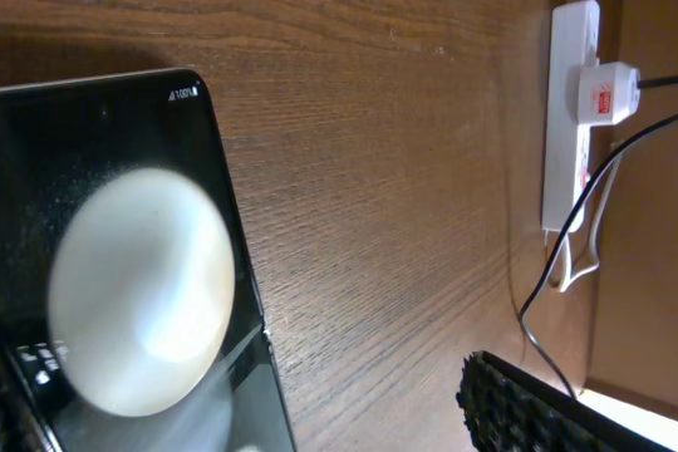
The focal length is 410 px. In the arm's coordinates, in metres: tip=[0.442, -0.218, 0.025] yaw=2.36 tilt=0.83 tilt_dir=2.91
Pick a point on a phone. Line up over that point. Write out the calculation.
Phone: at (0, 156)
Spot straight below the gripper: (188, 331)
Gap right in the picture ~ -0.051 m
Gap up in the picture ~ 0.047 m
Picture right, in the arm's axes = (cos(yaw), sin(yaw)) = (cos(2.36), sin(2.36)) = (-0.710, 0.704)
Picture up, in the arm's axes = (-sin(yaw), cos(yaw)) = (-0.704, -0.710)
Move = gap right * picture right + gap up * picture up = -0.051 * (-0.710, 0.704) + 0.047 * (-0.704, -0.710) = (0.003, -0.069) m
New position = tip + move = (0.442, -0.218) + (0.003, -0.069) = (0.445, -0.287) m
Length of the move = sqrt(0.003**2 + (-0.069)**2) = 0.069 m
Lined up to begin with (within 0.02 m)? 0.069 >= 0.02, so no
